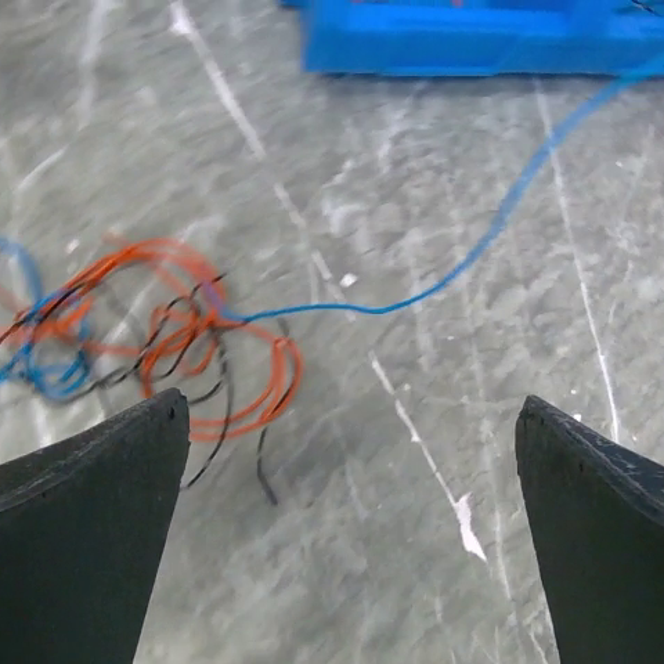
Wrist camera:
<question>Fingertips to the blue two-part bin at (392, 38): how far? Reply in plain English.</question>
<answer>Distance from the fingertips to the blue two-part bin at (392, 38): 8.4 inches.</answer>
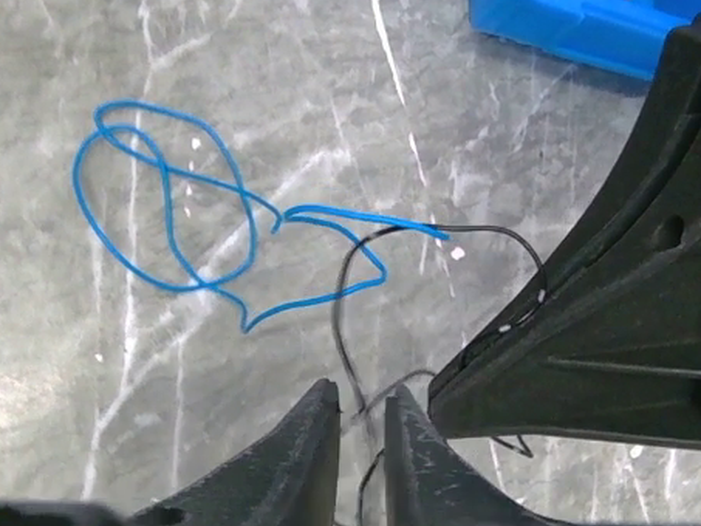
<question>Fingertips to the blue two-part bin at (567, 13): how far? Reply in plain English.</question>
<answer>Distance from the fingertips to the blue two-part bin at (567, 13): 9.1 inches.</answer>
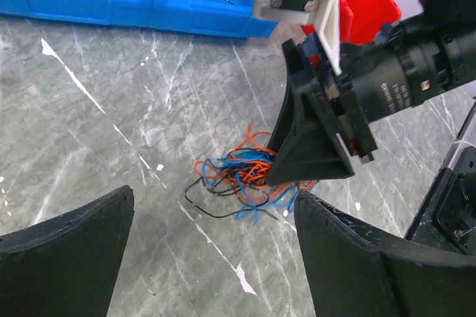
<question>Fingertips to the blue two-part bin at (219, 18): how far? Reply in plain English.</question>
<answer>Distance from the fingertips to the blue two-part bin at (219, 18): 9.7 inches.</answer>
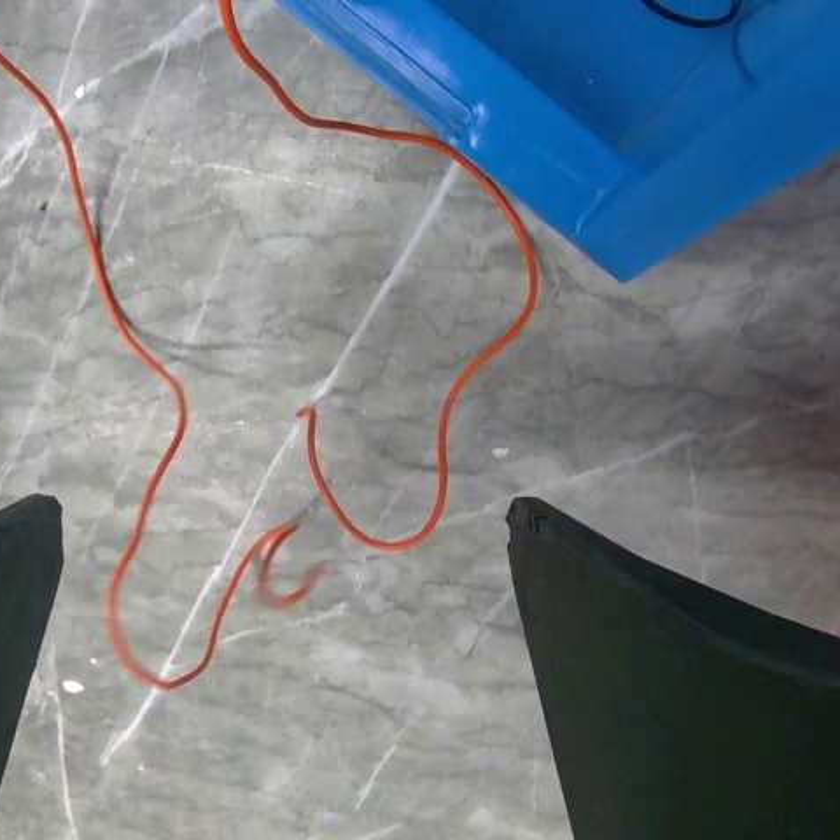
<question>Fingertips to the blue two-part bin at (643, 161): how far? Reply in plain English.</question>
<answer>Distance from the fingertips to the blue two-part bin at (643, 161): 3.4 inches.</answer>
